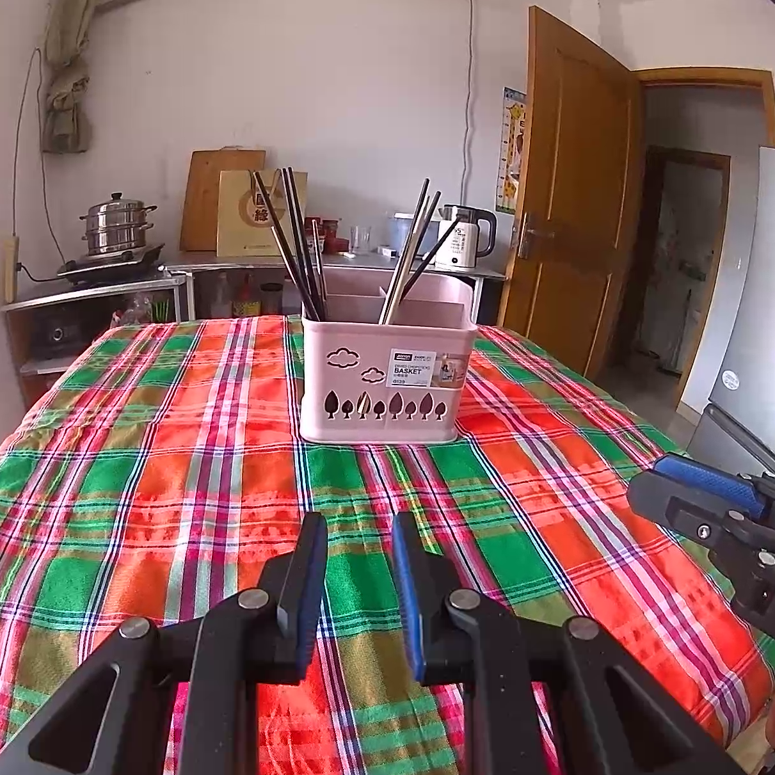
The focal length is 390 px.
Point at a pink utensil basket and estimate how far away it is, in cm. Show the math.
Pixel: (375, 385)
Edges: (305, 355), (468, 360)
Apparent span = √((468 − 305)² + (360 − 355)²) = 163 px
Physical span ≈ 13.8 cm
Distance from the camera = focal length × physical span / apparent span = 390 × 13.8 / 163 = 33.0 cm
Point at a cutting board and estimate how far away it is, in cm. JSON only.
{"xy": [198, 235], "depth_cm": 135.8}
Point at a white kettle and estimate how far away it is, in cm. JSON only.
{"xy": [461, 252], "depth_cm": 124.7}
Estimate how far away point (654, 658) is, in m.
0.163
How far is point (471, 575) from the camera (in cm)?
23.1
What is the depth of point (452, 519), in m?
0.275
